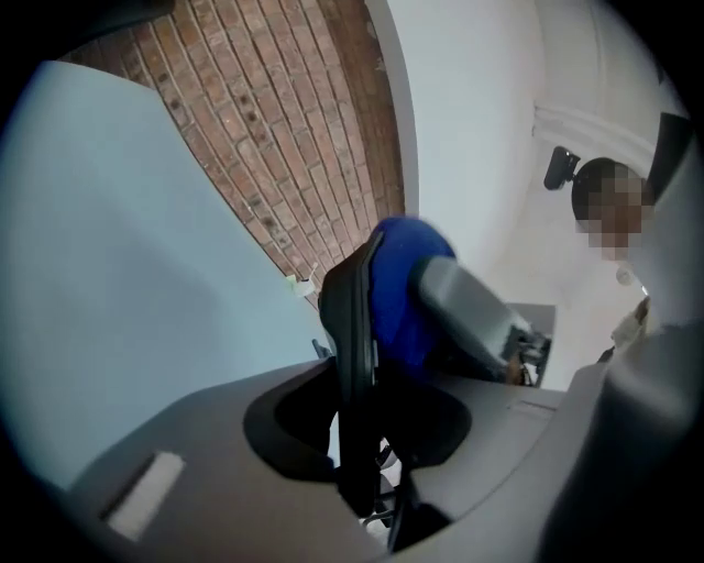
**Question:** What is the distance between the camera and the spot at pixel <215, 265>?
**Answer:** 29.1 cm

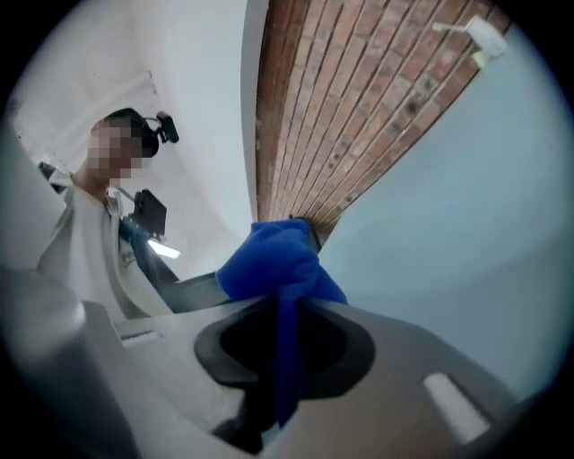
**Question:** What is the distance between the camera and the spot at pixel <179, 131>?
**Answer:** 102.8 cm

